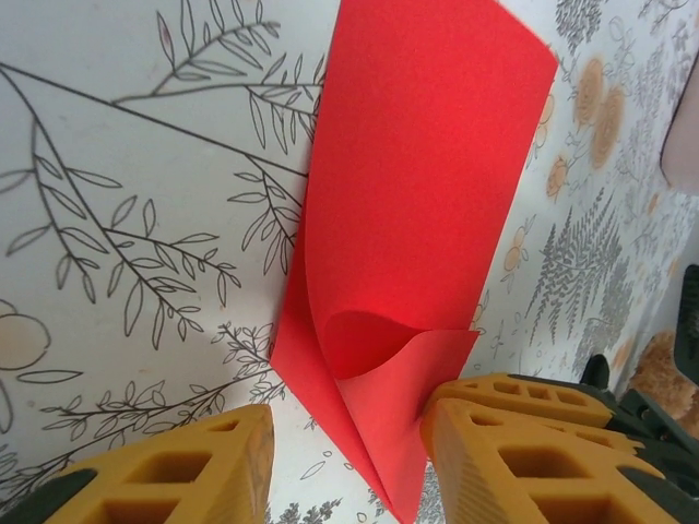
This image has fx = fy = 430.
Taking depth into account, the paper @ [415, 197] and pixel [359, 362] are 5.0 cm apart.
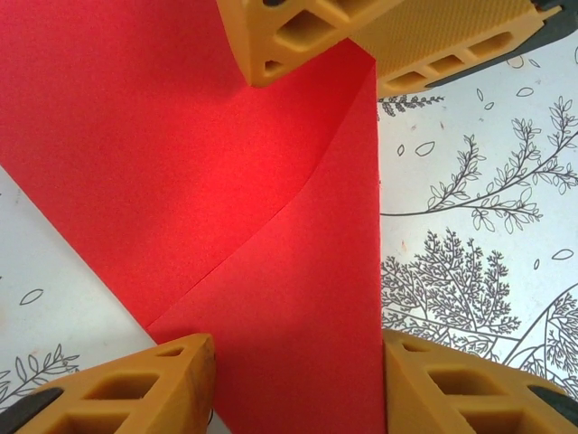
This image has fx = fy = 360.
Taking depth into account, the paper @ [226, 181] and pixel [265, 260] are 2.7 cm apart.
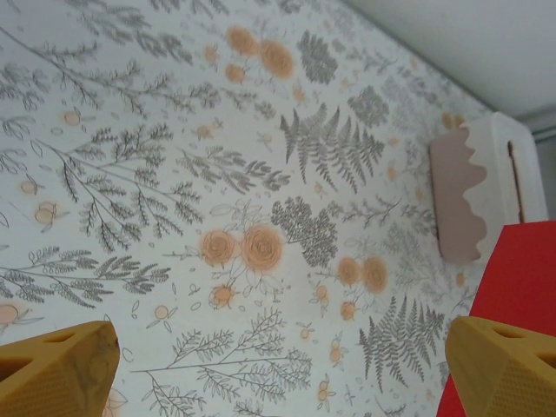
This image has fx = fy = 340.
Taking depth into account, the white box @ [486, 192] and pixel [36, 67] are 45.6 cm apart.
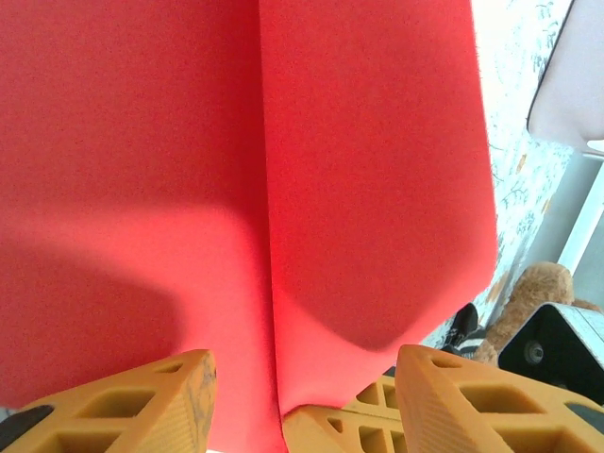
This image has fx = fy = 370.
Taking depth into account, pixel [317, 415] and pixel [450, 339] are 25.4 cm apart.
